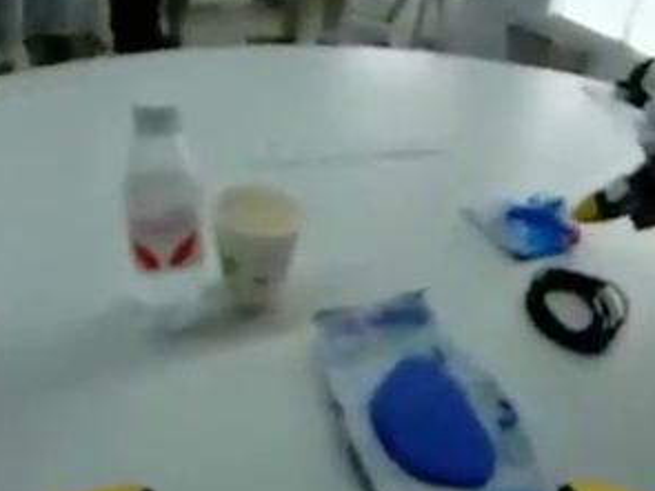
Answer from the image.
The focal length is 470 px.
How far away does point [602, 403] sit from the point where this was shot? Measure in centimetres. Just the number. 34.0
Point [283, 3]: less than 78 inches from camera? No.
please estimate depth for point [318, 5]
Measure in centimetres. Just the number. 327.9
